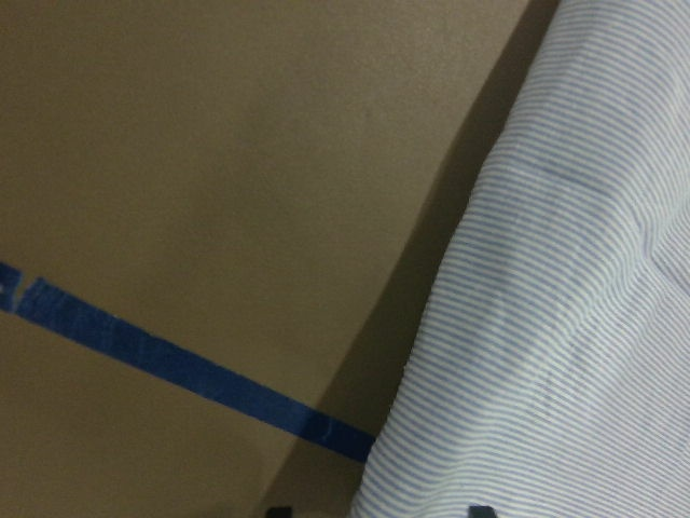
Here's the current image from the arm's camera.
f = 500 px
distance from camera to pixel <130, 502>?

13.5 centimeters.

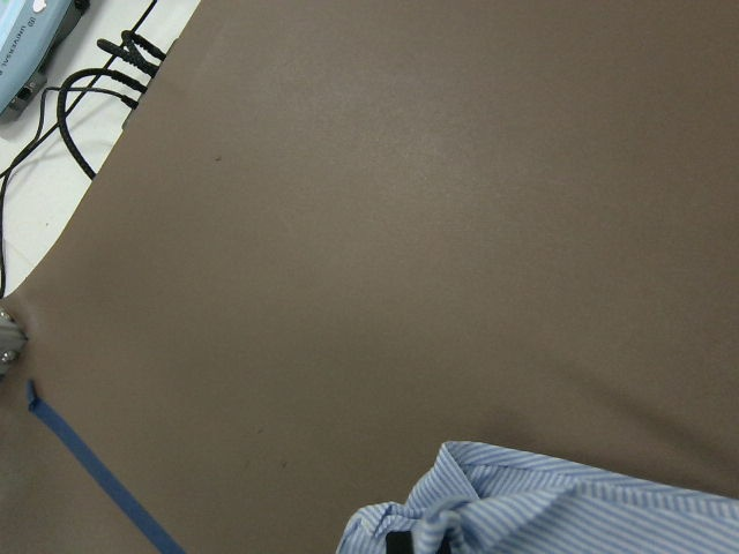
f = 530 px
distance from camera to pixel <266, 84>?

31.4 centimeters.

